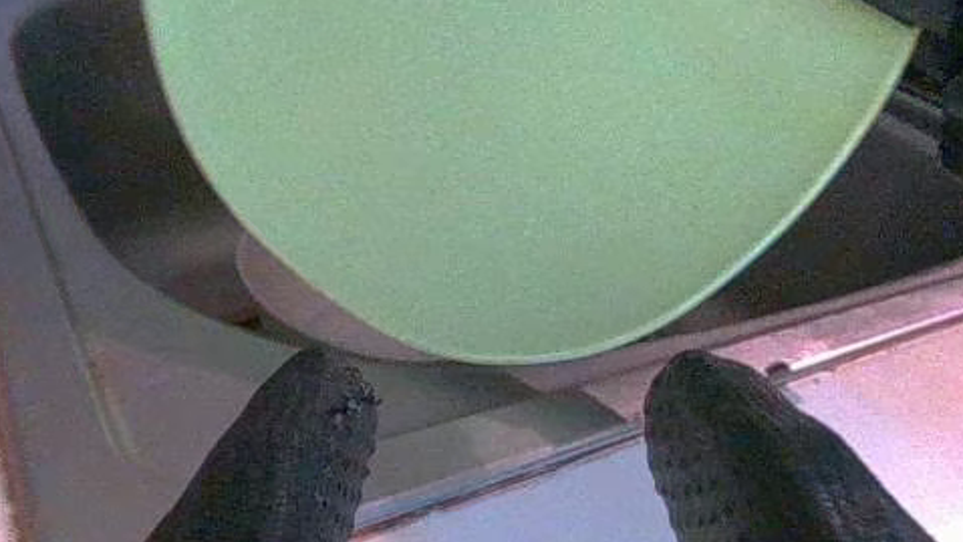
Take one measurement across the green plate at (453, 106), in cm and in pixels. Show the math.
Physical size ≈ 17.4 cm
Edges: (174, 106), (879, 106)
Size in the image = 879 - 174 = 705 px
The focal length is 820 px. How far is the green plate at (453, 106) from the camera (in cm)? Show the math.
Distance from the camera = focal length * physical size / size in the image = 820 * 17.4 / 705 = 20.2 cm
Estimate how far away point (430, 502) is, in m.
0.184
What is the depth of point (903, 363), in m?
0.277
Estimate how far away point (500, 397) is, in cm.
21.2
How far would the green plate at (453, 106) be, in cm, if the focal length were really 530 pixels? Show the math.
Distance from the camera = focal length * physical size / size in the image = 530 * 17.4 / 705 = 13.1 cm
